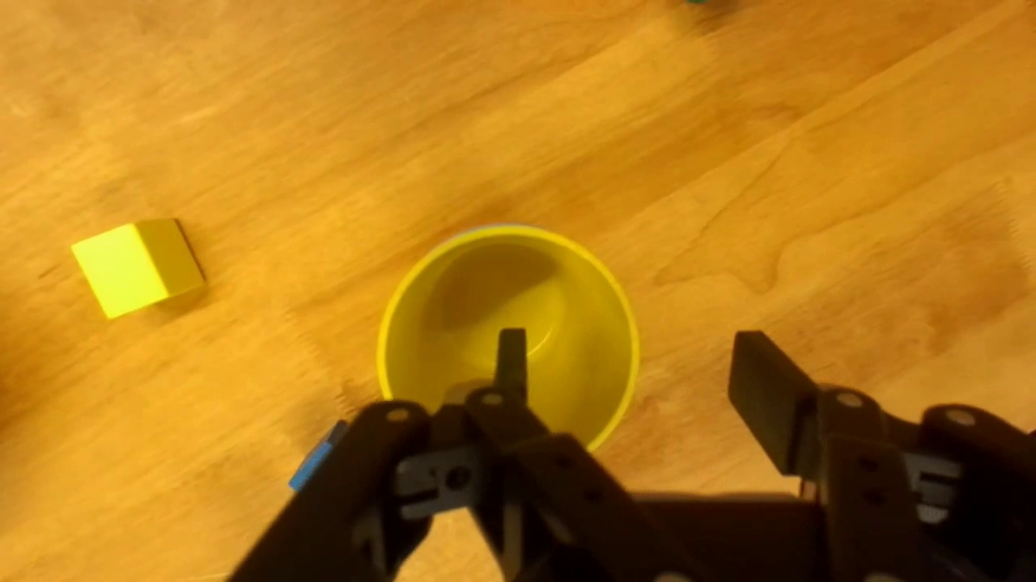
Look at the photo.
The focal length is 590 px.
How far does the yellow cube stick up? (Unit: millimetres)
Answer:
29 mm
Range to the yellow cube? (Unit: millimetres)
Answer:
252 mm
